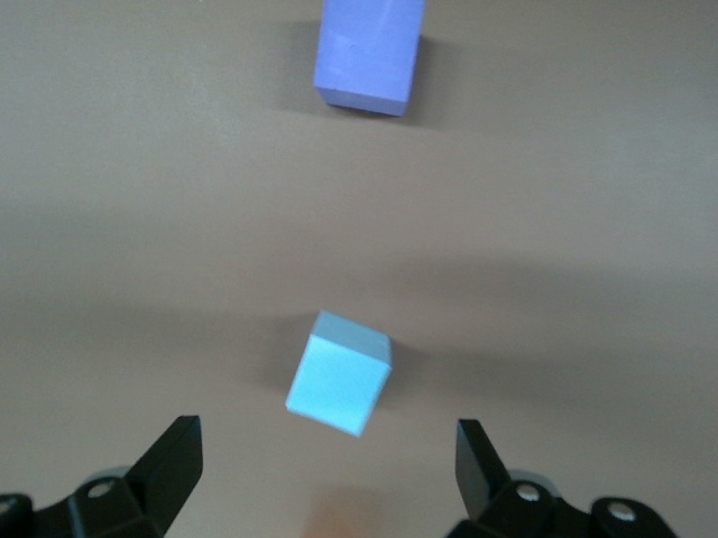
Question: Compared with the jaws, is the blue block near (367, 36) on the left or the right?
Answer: Right, that's it.

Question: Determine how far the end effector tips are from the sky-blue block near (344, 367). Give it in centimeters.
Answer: 14.4 centimeters away.

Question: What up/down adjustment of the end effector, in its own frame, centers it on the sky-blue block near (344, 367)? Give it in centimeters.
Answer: You'd move 2.5 centimeters down.

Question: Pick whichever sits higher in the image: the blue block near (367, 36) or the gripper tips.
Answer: In the image, the blue block near (367, 36) appears higher than the gripper tips.

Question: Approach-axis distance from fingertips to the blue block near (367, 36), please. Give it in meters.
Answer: 0.123 meters.

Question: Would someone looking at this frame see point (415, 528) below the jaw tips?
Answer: Yes.

